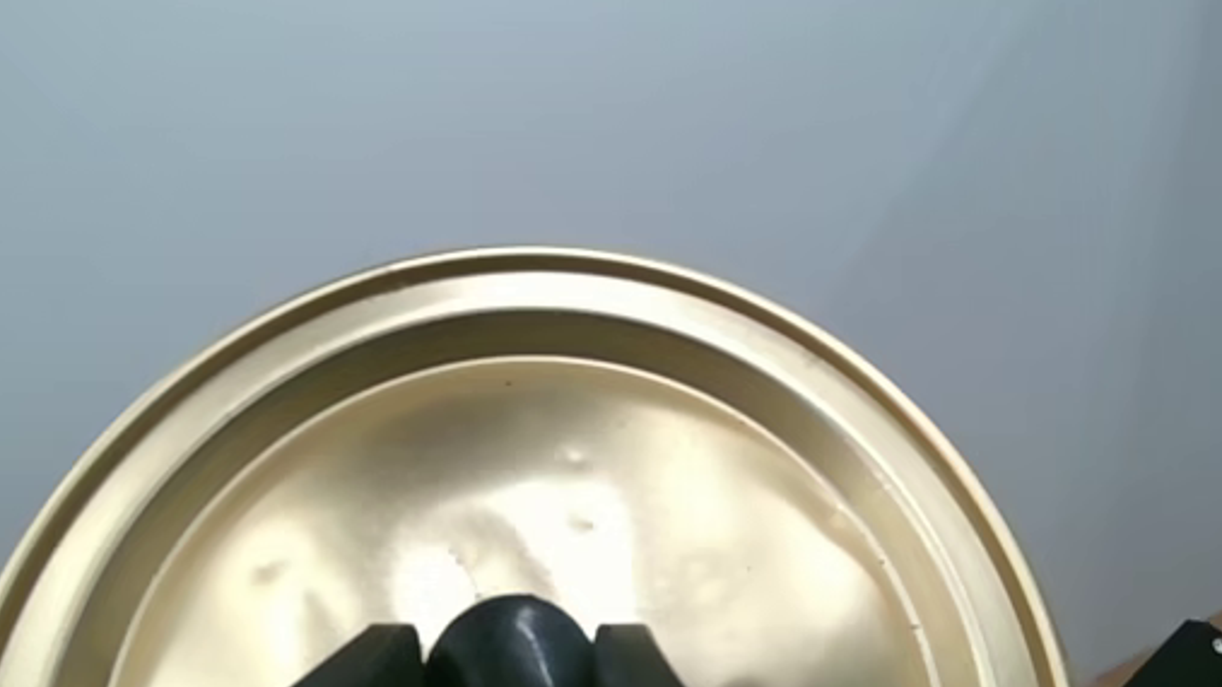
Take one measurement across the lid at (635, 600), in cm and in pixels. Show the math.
Actual size: about 16.2 cm
Endpoints: (30, 532), (1057, 648)
Size in pixels = sqrt((1057 - 30)^2 + (648 - 532)^2) = 1034 px
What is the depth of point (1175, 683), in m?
0.307
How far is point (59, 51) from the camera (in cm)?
36.9
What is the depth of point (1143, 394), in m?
0.678
